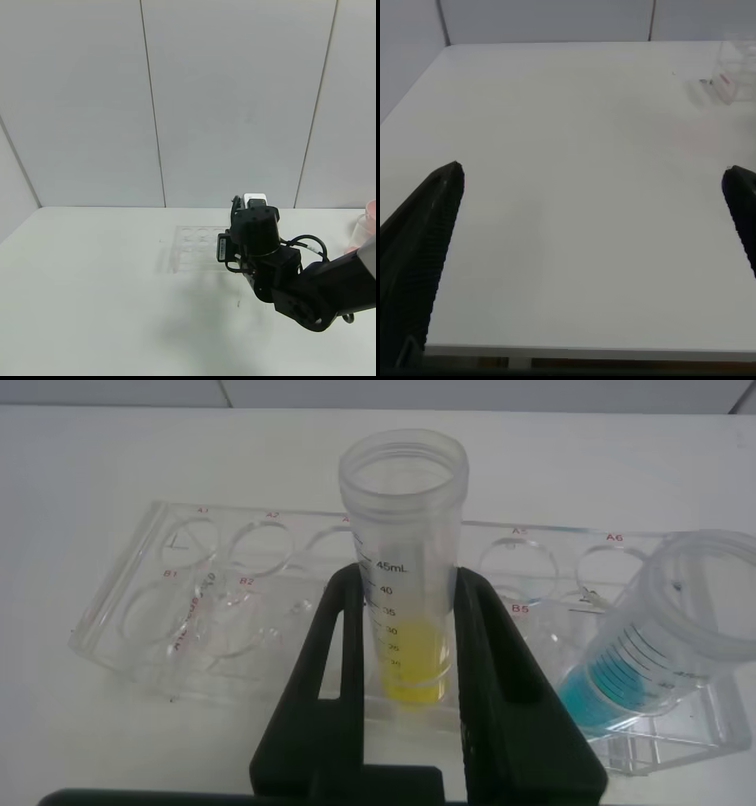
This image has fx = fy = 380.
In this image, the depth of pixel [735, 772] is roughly 17 centimeters.
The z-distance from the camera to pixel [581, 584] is 22 centimeters.
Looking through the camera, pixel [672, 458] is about 26 centimeters away.
